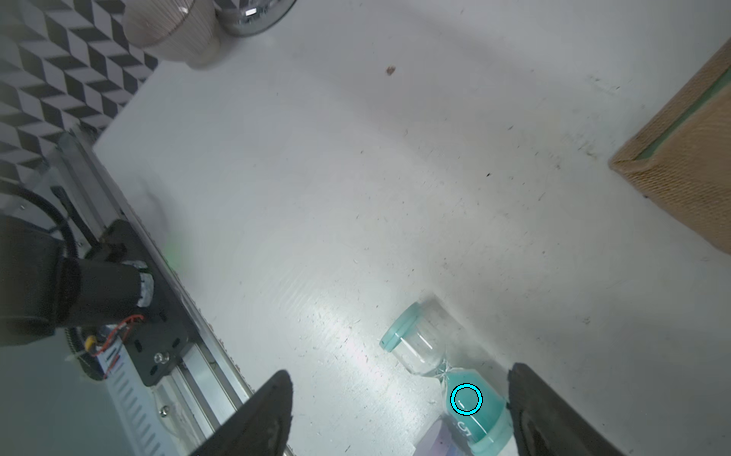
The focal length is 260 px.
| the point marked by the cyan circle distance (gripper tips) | 12.0 centimetres |
